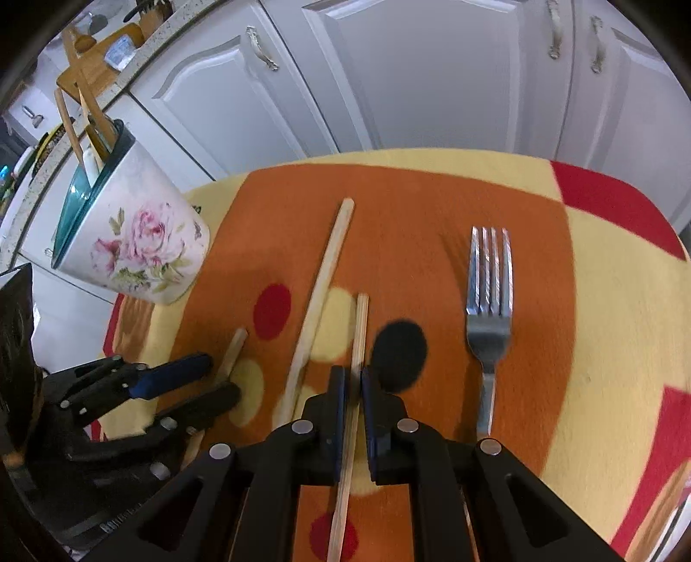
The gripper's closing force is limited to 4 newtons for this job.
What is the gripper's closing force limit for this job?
The gripper's closing force limit is 4 newtons.

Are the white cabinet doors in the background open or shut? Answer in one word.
Shut

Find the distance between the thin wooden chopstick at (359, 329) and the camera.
About 134 mm.

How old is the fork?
I can't tell how old the fork is from a photo.

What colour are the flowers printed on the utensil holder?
The flowers on the utensil holder are pink.

